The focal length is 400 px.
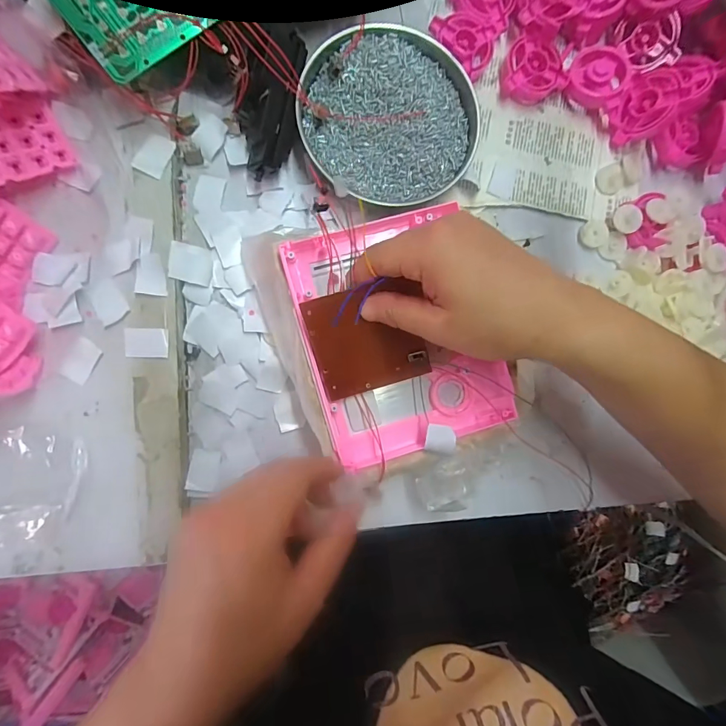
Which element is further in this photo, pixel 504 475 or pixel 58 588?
pixel 58 588

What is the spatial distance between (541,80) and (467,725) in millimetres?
440

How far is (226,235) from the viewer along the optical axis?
0.997ft

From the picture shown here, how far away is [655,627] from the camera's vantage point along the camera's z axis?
711 mm

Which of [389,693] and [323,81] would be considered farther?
[323,81]

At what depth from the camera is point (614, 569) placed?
627mm

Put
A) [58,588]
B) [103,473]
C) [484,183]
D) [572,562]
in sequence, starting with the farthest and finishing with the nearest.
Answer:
[58,588]
[572,562]
[484,183]
[103,473]

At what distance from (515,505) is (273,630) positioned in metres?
0.224

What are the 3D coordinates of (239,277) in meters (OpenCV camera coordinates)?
(-0.093, -0.065, 0.305)

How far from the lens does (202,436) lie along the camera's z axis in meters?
0.304

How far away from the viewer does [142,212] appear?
288 mm

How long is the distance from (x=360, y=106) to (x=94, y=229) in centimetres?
21.5

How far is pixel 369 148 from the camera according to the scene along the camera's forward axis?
12.43 inches

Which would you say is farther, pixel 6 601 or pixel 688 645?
pixel 6 601

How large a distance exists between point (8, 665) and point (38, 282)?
97.4 cm

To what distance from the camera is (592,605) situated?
65.7 cm

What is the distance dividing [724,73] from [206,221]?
42.3 cm

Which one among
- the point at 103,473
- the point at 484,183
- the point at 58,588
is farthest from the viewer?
the point at 58,588

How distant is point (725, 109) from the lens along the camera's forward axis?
0.317m

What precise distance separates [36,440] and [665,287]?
488 mm

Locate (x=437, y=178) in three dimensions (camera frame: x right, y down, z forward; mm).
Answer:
(57, -143, 311)

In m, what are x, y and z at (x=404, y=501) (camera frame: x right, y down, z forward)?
(0.033, 0.111, 0.322)

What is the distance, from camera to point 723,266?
0.339 metres
